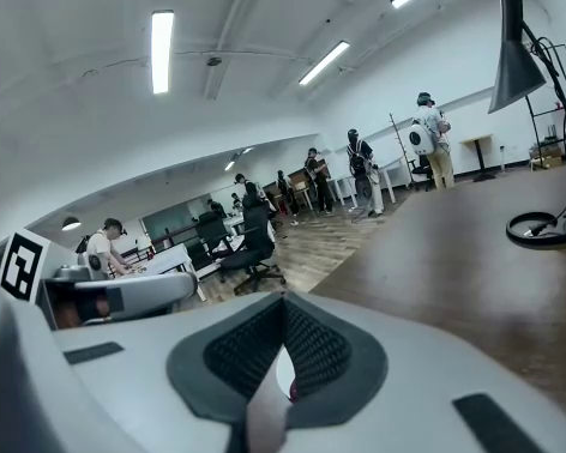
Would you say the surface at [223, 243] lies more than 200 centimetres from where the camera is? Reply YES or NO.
YES.

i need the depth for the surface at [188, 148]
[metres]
3.175 metres.

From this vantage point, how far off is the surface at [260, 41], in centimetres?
211.5 centimetres.

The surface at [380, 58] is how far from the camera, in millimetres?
2520 millimetres.

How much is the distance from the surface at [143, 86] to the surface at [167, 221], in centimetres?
338.0 centimetres.

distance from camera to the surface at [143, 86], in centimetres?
212.0 centimetres.

